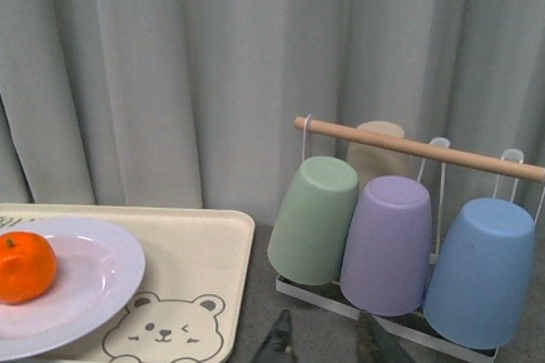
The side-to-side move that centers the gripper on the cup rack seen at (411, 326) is 12.6 cm to the right.
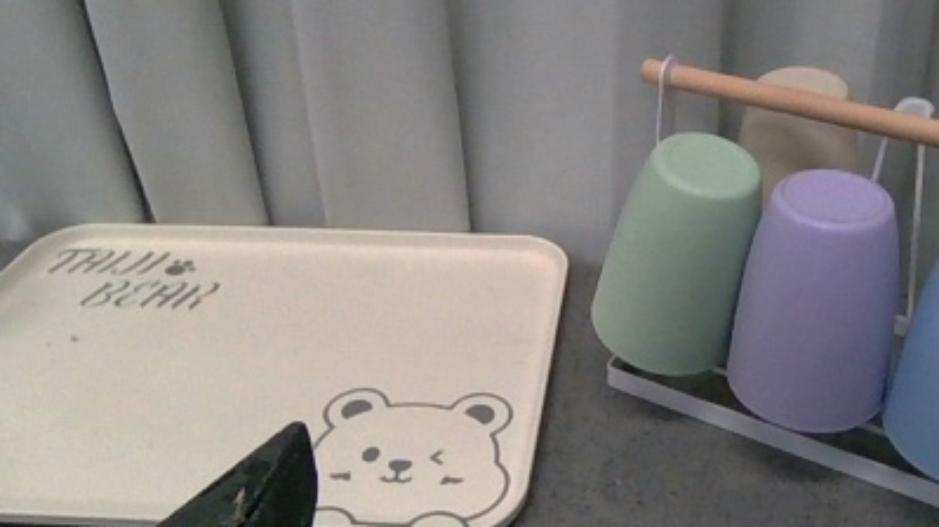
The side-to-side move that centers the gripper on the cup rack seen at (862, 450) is 12.3 cm to the right.
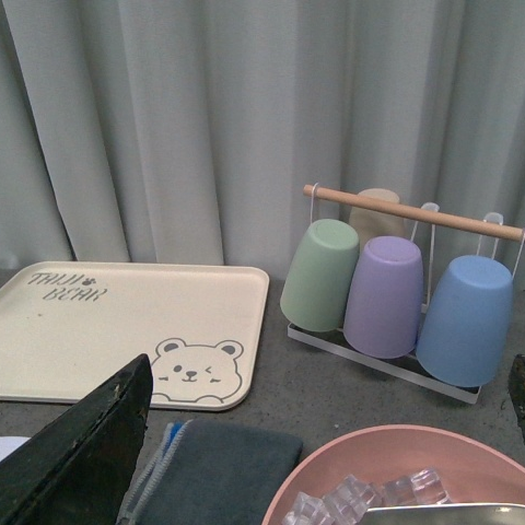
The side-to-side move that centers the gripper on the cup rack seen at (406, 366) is 12.3 cm to the right.
